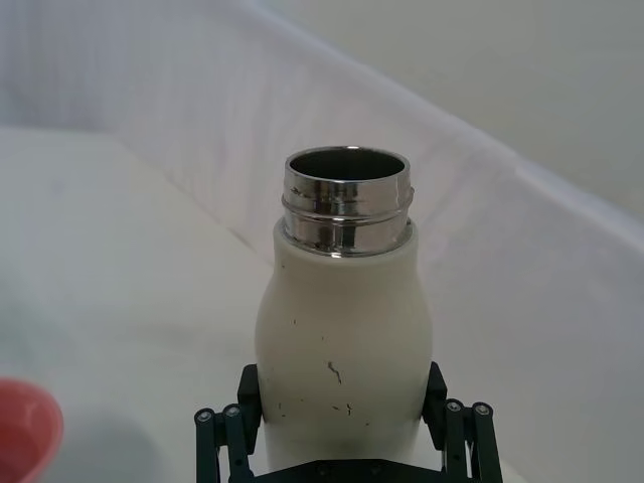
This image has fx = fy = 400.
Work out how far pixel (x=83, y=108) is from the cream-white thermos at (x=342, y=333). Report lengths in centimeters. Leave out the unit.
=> 81.1
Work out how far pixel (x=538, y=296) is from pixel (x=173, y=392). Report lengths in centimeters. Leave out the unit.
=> 38.0
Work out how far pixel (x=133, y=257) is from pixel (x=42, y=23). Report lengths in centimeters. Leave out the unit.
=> 58.2
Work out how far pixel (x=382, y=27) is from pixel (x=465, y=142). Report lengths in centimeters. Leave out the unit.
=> 18.3
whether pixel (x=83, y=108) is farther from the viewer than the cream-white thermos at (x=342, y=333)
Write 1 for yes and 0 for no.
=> 1
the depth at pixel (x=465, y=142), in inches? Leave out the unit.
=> 17.0
